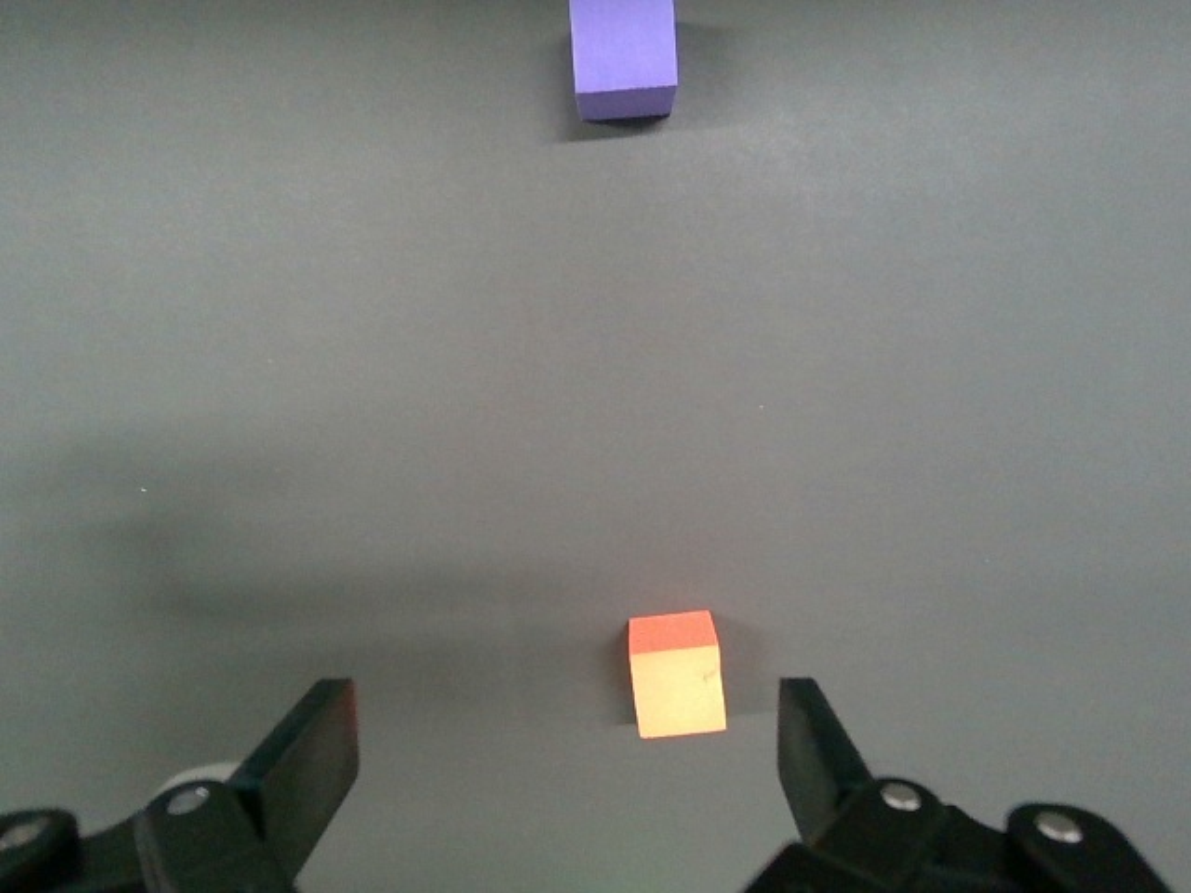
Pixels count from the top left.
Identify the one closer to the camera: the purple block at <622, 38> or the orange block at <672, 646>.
purple block
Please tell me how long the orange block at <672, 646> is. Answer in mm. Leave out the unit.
83
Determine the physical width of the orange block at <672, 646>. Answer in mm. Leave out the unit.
58
